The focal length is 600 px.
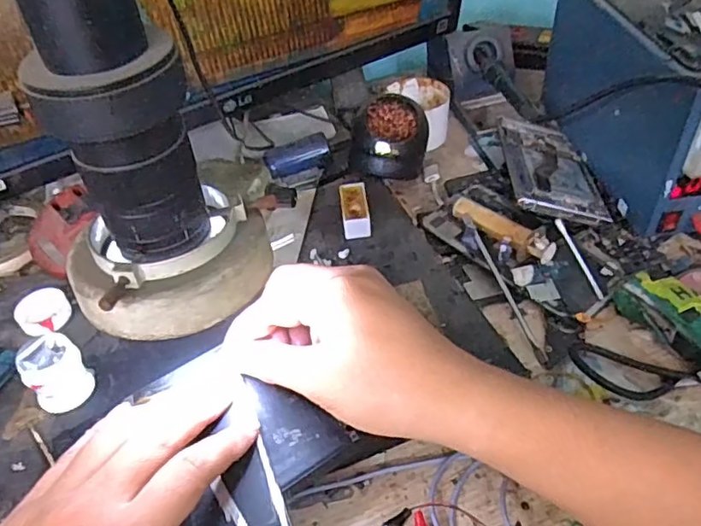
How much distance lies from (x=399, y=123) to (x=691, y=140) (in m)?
0.23

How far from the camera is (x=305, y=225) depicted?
48.9cm

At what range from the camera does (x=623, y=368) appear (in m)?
0.39

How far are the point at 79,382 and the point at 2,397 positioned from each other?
0.174ft

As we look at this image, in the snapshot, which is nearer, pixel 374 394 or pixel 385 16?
pixel 374 394

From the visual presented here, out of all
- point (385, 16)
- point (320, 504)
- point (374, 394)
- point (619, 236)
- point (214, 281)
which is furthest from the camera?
point (385, 16)

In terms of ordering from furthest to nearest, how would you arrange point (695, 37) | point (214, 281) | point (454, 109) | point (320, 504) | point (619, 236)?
point (454, 109) → point (619, 236) → point (695, 37) → point (320, 504) → point (214, 281)

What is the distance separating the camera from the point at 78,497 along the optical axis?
270 millimetres

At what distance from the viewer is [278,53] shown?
52.7 centimetres

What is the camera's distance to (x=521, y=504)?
0.34m

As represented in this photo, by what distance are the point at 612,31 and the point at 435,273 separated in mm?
235

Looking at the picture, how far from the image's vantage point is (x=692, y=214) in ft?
1.47

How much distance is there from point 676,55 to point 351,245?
26.0 cm

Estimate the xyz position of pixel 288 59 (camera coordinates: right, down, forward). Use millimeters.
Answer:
(-55, -182, 538)

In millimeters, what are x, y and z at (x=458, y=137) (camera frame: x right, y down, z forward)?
(110, -128, 612)

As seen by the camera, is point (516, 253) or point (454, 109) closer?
point (516, 253)

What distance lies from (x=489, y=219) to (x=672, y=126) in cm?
13.8

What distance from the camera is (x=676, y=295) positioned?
1.286ft

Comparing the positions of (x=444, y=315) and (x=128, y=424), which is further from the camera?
(x=444, y=315)

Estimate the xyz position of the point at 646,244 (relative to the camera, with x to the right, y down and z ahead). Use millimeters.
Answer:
(227, -14, 461)

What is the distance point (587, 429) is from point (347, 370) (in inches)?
4.59

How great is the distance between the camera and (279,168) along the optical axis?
539 millimetres

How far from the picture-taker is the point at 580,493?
280 mm
